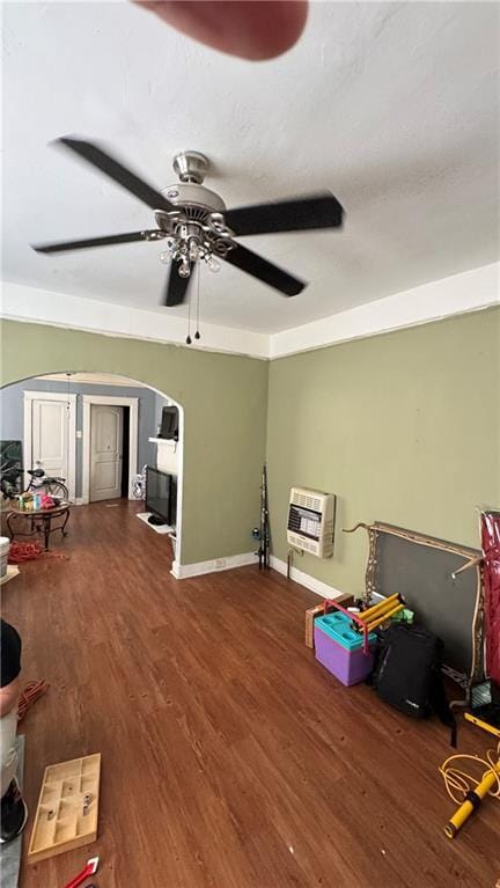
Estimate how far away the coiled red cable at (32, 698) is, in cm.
213.1
